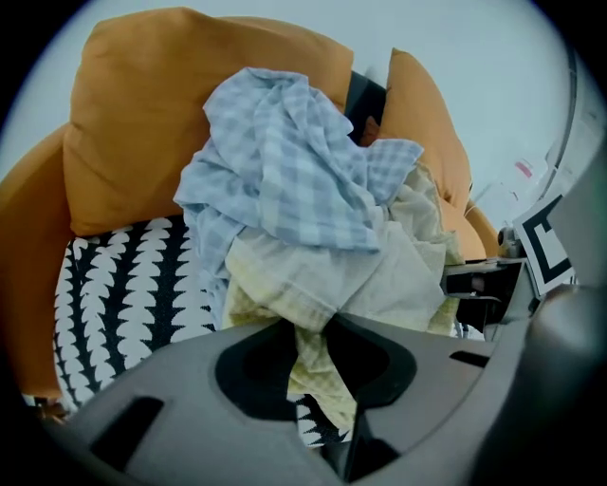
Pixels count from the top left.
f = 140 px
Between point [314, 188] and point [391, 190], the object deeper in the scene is point [391, 190].
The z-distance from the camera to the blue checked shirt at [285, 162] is 3.2 in.
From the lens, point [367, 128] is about 10.0 in away.
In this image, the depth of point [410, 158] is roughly 5.2 in.
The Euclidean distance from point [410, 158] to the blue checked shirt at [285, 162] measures 6.0 in.
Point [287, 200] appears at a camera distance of 3.0 in.
